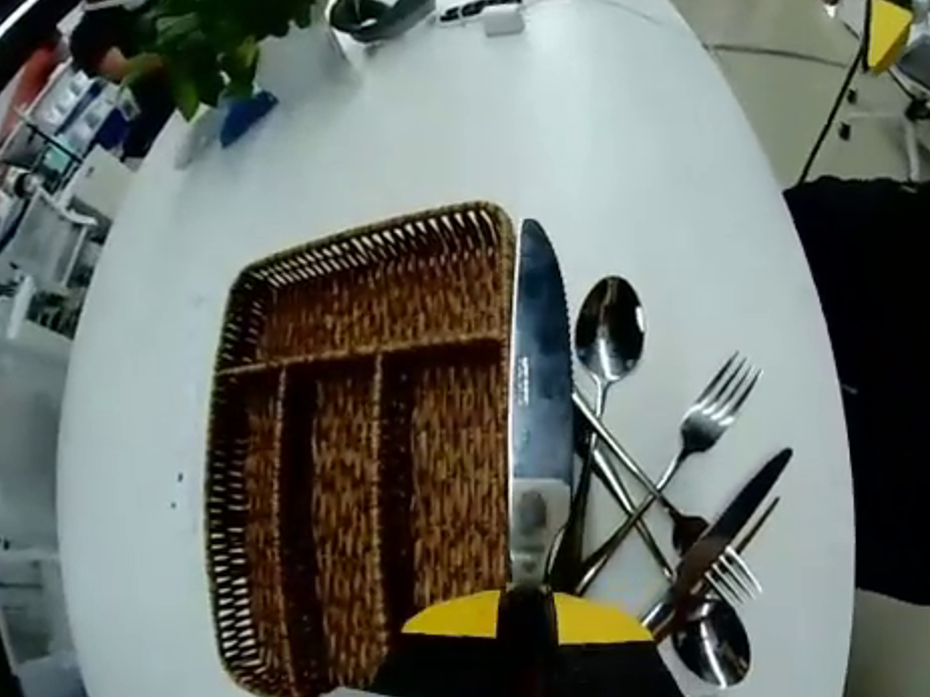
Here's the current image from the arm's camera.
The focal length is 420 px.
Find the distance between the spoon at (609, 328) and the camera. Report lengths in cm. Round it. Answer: Close to 26 cm.
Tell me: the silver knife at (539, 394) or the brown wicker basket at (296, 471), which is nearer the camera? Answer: The silver knife is closer.
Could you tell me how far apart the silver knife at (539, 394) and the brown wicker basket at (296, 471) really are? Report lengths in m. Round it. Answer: About 0.24 m, straight-line.
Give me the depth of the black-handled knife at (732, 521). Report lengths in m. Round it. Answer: It's about 0.22 m away.
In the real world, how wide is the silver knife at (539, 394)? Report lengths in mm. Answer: Looks like 16 mm.
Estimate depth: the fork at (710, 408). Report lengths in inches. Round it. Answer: 10 in, roughly.
